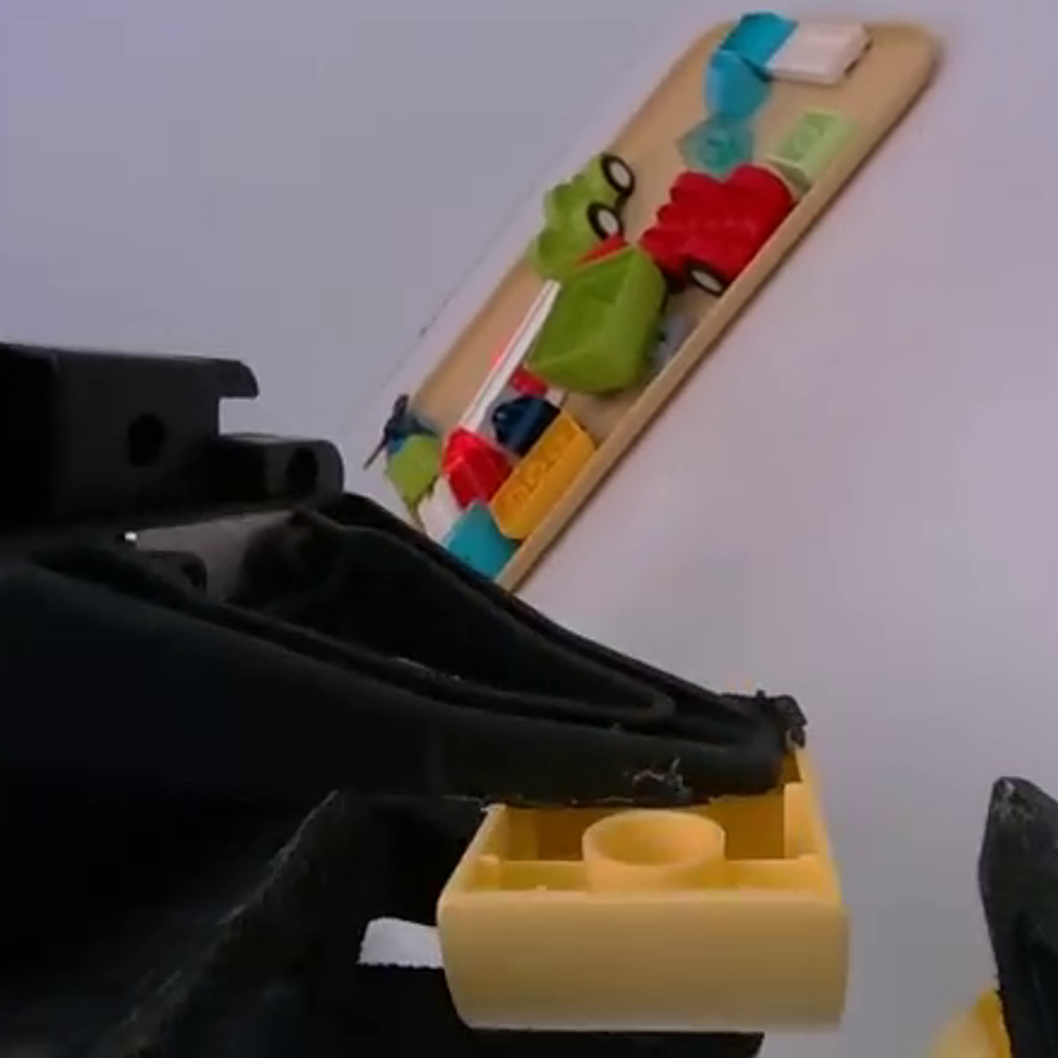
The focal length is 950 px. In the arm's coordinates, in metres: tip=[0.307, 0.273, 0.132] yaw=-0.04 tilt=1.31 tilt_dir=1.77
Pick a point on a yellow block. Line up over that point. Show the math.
Yellow block: pixel (645, 958)
Spot straight below the gripper: (673, 837)
Offset right in the picture ≈ 0.010 m (measured in the arm's xy plane; from this camera angle, the point appears left of the landing spot)
Offset up in the picture ≈ -0.017 m
Picture right, in the arm's axes = (cos(yaw), sin(yaw)) = (cos(-0.04), sin(-0.04)) = (0.999, -0.040)
Picture up, in the arm's axes = (-sin(yaw), cos(yaw)) = (0.040, 0.999)
Move = offset right × picture right + offset up × picture up = 0.010 × (0.999, -0.040) + (-0.017) × (0.040, 0.999) = (0.009, -0.017) m
New position = tip + move = (0.307, 0.273) + (0.009, -0.017) = (0.316, 0.256) m
Length of the move = √(0.009² + (-0.017)²) = 0.019 m
Lined up before the move (within 0.02 m)? 0.019 < 0.02, so yes
